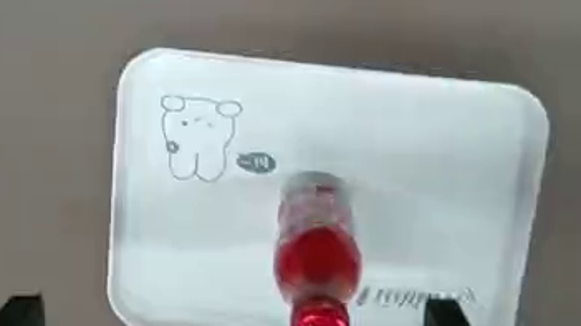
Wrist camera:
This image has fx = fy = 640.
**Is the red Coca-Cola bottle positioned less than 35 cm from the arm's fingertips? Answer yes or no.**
yes

